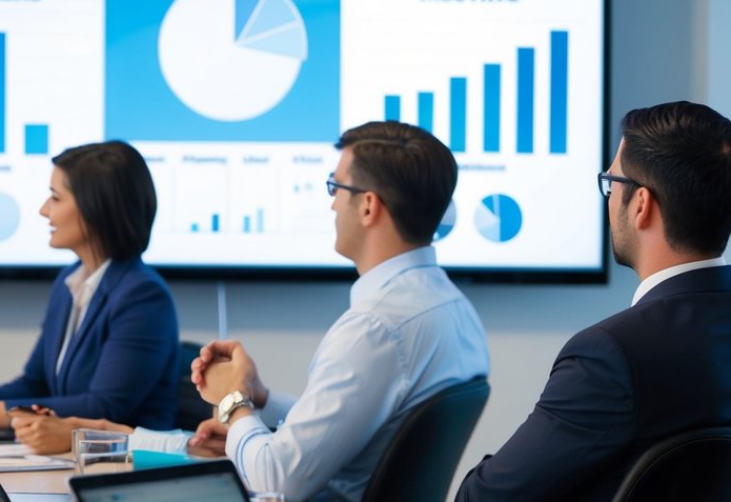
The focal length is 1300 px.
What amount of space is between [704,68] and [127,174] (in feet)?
7.73

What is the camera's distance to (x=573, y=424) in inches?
83.6

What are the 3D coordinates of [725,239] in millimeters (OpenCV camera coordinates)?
(636, -20, 2315)

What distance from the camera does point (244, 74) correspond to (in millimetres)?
4842

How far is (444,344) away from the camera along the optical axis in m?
2.65

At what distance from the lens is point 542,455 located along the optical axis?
2.14m

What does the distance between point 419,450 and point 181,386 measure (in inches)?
54.6

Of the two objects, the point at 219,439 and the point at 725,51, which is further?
the point at 725,51

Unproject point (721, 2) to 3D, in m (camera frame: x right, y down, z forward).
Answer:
(1.33, -0.93, 4.92)

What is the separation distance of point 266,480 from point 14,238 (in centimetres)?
262

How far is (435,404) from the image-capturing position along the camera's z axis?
245cm

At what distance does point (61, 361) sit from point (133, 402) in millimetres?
351

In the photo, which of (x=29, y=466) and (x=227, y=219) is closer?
(x=29, y=466)

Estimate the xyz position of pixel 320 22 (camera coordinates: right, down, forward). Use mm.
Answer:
(-168, -844, 4823)

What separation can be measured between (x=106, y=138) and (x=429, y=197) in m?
2.25

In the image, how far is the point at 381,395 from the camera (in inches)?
101

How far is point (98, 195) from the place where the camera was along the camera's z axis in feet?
12.1

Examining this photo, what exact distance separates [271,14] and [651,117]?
2.69 meters

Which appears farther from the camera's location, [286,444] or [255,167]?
[255,167]

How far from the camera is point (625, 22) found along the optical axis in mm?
4999

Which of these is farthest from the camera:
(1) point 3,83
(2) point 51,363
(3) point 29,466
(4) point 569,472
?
(1) point 3,83

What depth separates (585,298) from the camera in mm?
5024

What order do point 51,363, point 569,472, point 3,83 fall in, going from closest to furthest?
point 569,472, point 51,363, point 3,83
